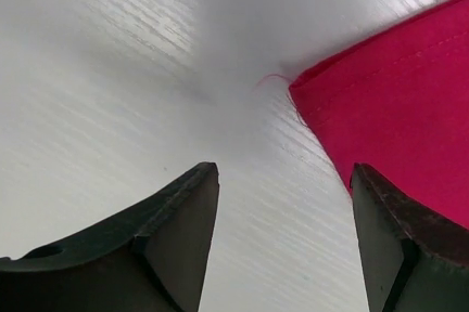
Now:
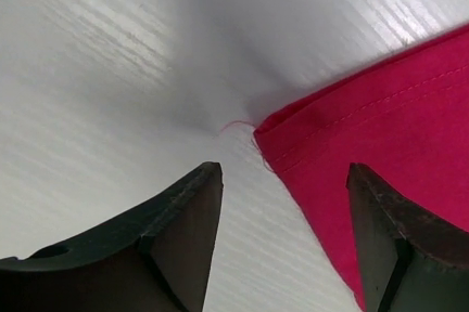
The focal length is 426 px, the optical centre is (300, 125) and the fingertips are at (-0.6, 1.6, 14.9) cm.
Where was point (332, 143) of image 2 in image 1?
[364, 99]
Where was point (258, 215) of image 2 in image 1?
[292, 170]
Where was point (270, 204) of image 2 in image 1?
[304, 159]
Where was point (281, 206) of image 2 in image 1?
[315, 161]
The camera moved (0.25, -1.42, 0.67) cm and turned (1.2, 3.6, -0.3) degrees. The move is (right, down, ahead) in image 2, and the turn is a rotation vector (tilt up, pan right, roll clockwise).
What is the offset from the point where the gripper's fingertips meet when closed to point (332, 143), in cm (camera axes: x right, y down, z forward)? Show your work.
In image 1: (364, 99)
Lens distortion: small
Corrected for the turn = (364, 99) rotated by (-1.2, -3.6, 0.3) degrees = (337, 108)
Parallax in y = 108 - 143 = -35 px
Pixels from centre = 108 - 125 = -17 px
Depth = (focal length · move down - pixels from centre · move ahead) / parallax = (426 · (-1.42) - (-17) · 0.67) / (-35) = (-604.92 - (-11.39)) / (-35) = -593.53 / (-35) = 17.0 cm
Right of the camera = (x - centre x) · depth / focal length = (332 - 300) · 17.0 / 426 = 1.3 cm
Down from the camera = (y - centre y) · depth / focal length = (143 - 125) · 17.0 / 426 = 0.7 cm
Offset = (right, down, depth) - fingertips = (1.3, 0.7, 17.0) - (-0.6, 1.6, 14.9) = (1.9, -0.9, 2.1) cm
Between the fingers? no
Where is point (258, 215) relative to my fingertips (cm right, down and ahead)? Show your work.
In image 1: (292, 170)
Lens distortion: small
Corrected for the turn = (292, 170) rotated by (-1.2, -3.6, 0.3) degrees = (265, 179)
Parallax in y = 179 - 215 = -36 px
Pixels from centre = 179 - 125 = 54 px
Depth = (focal length · move down - pixels from centre · move ahead) / parallax = (426 · (-1.42) - 54 · 0.67) / (-36) = (-604.92 - 36.18) / (-36) = -641.1 / (-36) = 17.8 cm
Right of the camera = (x - centre x) · depth / focal length = (258 - 300) · 17.8 / 426 = -1.8 cm
Down from the camera = (y - centre y) · depth / focal length = (215 - 125) · 17.8 / 426 = 3.8 cm
Offset = (right, down, depth) - fingertips = (-1.8, 3.8, 17.8) - (-0.6, 1.6, 14.9) = (-1.2, 2.2, 2.9) cm
Between the fingers? no
